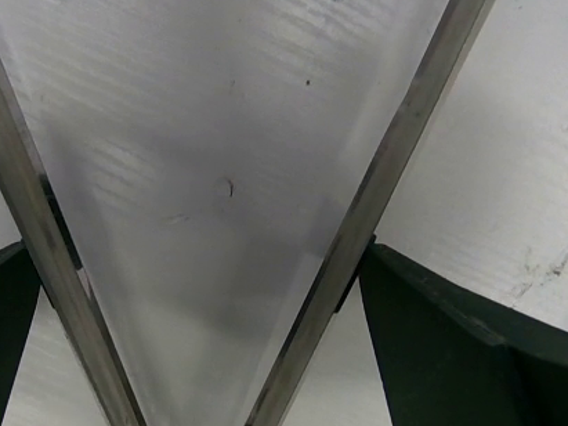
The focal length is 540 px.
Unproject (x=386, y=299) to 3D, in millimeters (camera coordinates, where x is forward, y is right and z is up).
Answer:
(132, 24, -20)

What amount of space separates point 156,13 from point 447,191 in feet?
0.285

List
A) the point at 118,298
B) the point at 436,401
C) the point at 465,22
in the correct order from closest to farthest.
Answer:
1. the point at 436,401
2. the point at 465,22
3. the point at 118,298

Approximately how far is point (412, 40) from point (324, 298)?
0.073 meters

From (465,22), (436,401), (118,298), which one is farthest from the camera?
(118,298)

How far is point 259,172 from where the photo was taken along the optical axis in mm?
140

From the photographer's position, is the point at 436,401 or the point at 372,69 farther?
the point at 372,69

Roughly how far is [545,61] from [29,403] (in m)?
0.175

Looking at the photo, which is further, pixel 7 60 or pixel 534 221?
pixel 534 221

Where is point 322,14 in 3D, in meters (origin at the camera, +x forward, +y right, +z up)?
(0.126, 0.009, 0.046)

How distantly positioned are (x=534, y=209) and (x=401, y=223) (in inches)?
1.40

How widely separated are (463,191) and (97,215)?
0.097m

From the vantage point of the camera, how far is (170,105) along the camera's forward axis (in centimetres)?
13.0

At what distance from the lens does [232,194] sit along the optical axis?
0.142 metres

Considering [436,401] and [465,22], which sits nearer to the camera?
[436,401]

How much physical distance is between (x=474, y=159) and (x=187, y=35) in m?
0.079

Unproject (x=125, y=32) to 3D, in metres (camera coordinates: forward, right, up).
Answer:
(0.122, -0.037, 0.043)

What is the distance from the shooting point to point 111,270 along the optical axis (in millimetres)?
148

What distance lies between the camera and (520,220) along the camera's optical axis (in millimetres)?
154

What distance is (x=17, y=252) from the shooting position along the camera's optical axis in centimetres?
13.0

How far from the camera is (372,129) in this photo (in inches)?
5.46

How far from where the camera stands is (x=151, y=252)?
14.6cm

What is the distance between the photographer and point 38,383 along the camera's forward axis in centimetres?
16.1
